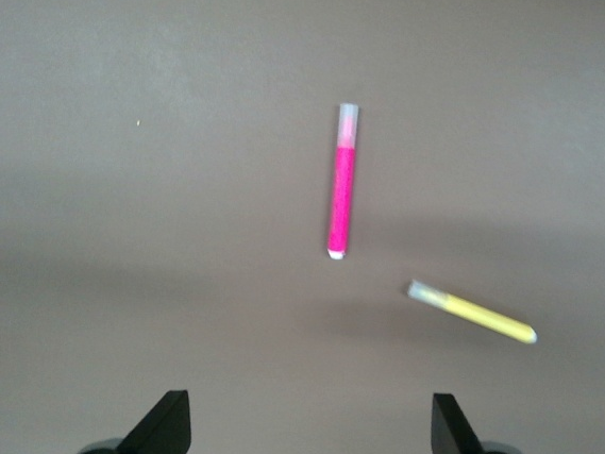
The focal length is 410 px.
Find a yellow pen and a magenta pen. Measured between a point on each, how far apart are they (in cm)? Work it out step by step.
Yellow pen: pixel (419, 291), depth ≈ 39.1 cm
Magenta pen: pixel (338, 230), depth ≈ 37.1 cm
Difference across the image ≈ 9.6 cm
Depth difference = 39.1 - 37.1 = 2.0 cm
Straight-line distance = √(difference across the image² + depth difference²) = √(9.6² + 2.0²) = 9.8 cm
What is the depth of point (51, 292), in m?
0.39
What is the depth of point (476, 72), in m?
0.34
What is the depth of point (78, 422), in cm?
42.4
